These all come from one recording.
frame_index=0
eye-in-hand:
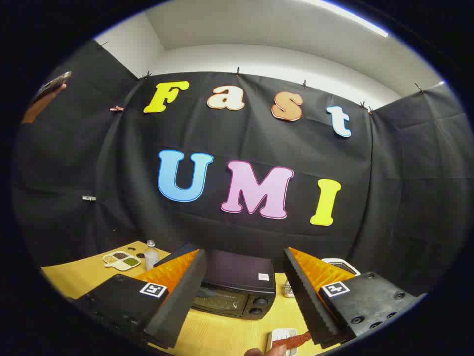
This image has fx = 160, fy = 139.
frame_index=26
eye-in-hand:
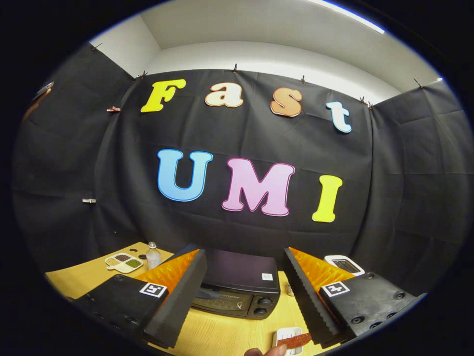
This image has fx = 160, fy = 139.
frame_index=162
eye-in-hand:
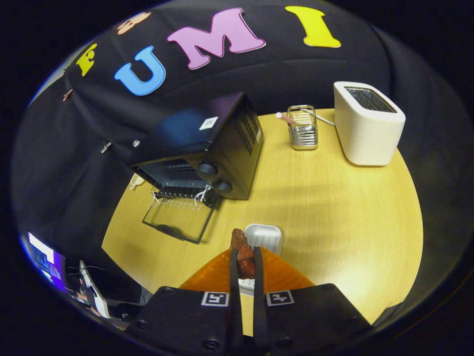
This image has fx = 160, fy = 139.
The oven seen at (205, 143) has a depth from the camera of 25 cm.
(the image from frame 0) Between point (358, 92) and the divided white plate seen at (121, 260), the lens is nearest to the divided white plate seen at (121, 260).
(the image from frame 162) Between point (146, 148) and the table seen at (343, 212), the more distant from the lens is point (146, 148).
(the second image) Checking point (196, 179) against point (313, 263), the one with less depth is point (313, 263).
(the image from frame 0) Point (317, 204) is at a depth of 80 cm.
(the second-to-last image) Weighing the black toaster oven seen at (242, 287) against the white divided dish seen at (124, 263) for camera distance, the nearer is the black toaster oven.
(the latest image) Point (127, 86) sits 58 cm from the camera.
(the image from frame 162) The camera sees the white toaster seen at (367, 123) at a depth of 20 cm.
